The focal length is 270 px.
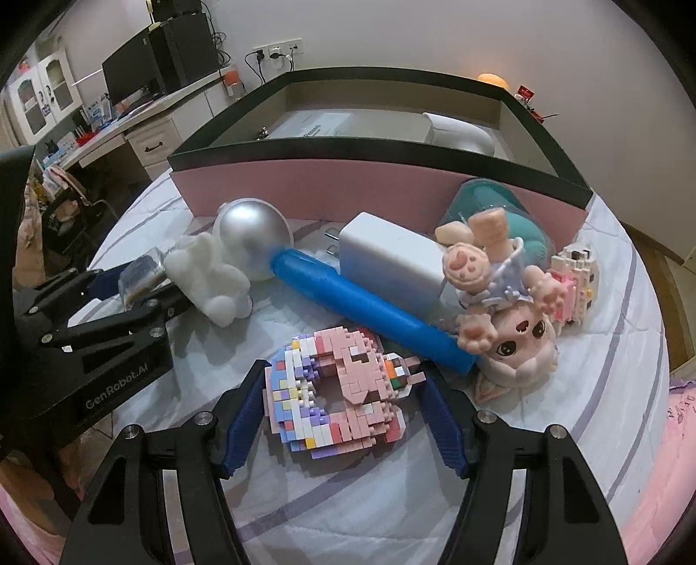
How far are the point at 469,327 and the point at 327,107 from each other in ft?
1.050

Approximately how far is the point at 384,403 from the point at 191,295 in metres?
0.086

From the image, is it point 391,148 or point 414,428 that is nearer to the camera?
point 414,428

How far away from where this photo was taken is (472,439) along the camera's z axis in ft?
0.212

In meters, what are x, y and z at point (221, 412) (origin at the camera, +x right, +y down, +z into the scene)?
(-0.040, 0.038, 0.076)

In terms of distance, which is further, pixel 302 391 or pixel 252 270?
pixel 252 270

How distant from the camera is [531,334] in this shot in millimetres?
80

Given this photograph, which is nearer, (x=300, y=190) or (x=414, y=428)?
(x=414, y=428)

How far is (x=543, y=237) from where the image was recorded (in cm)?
10.1

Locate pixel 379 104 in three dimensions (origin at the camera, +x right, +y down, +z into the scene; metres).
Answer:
(0.046, -0.241, 0.268)

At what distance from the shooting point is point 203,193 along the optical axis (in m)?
0.166

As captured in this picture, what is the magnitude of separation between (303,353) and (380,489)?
62 millimetres

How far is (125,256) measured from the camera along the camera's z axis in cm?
16.7

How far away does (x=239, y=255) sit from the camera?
112 mm

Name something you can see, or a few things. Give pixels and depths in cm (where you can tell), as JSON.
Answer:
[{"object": "teal container", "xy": [500, 208]}, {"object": "pink cat doll", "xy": [500, 313], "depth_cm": 8.3}]

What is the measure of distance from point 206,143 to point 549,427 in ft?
0.887

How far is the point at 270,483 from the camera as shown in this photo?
8.7 cm

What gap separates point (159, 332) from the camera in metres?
0.087
